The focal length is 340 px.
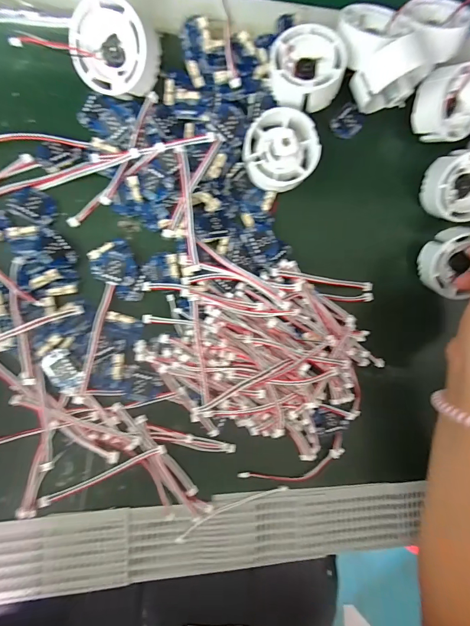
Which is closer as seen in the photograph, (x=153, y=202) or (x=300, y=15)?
(x=153, y=202)

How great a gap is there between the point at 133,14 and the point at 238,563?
38.7 cm

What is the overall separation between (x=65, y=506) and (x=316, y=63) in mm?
370

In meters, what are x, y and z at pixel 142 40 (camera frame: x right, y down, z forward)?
(-0.060, -0.176, 0.218)

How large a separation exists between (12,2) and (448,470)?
0.458 metres

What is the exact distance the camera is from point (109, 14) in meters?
0.221

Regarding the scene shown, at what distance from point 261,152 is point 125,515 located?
0.285 meters

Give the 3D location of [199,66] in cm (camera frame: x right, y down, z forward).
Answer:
(-2.7, -18.9, 25.9)

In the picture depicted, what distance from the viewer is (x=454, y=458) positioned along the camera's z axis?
0.250 metres

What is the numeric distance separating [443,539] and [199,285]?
0.268m

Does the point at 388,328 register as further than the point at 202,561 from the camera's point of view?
Yes

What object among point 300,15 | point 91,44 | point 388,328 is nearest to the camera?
point 91,44

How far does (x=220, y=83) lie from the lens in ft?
0.842

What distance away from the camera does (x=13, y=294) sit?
0.232 m

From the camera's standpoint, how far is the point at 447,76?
0.841 feet

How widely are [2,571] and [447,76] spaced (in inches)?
18.69

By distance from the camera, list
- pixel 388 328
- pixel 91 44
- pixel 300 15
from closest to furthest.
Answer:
pixel 91 44
pixel 300 15
pixel 388 328

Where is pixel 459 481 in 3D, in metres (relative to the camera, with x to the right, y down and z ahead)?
(0.166, 0.124, 0.250)

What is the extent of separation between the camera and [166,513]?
248mm

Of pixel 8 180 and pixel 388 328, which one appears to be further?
pixel 388 328

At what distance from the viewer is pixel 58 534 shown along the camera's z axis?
236 millimetres

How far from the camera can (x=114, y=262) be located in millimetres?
241

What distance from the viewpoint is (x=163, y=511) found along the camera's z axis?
248 mm
